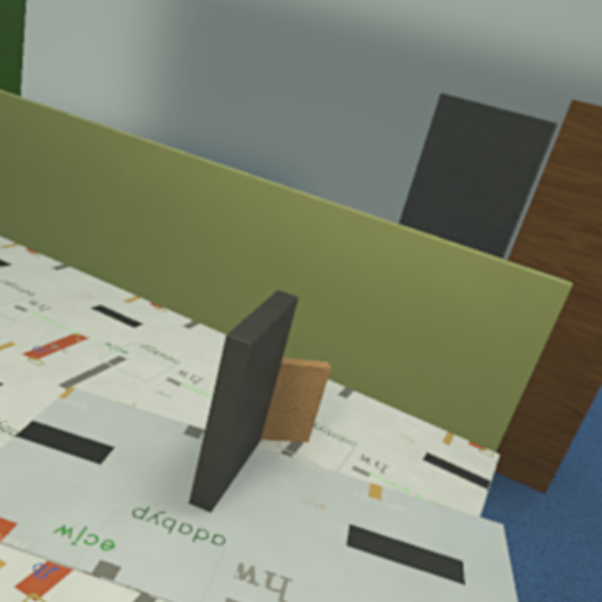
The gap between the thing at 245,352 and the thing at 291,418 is 5 millimetres.
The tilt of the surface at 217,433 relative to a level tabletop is 90°.
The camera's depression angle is 20°.
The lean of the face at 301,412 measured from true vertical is 0°.
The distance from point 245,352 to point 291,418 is 202 millimetres.
